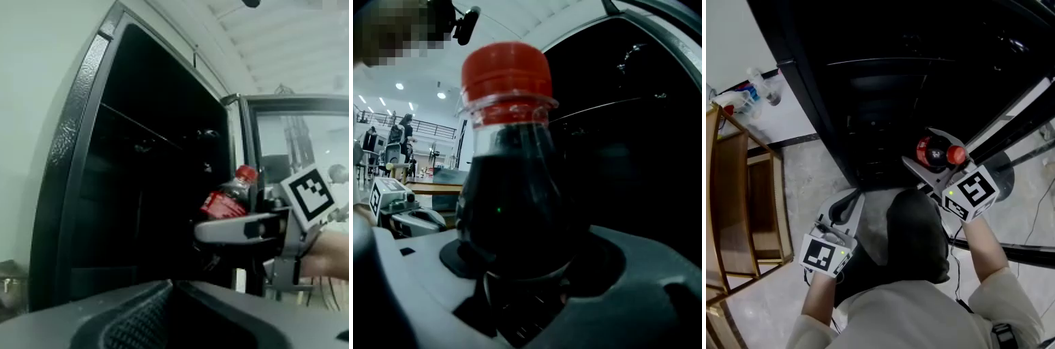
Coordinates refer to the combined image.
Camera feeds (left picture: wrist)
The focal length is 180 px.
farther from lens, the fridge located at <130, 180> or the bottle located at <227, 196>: the fridge
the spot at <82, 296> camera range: 362 millimeters
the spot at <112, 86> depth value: 339 millimeters
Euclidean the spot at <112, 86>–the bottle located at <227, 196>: 301 millimeters
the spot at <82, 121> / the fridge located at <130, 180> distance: 392 millimeters
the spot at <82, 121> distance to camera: 171 millimeters
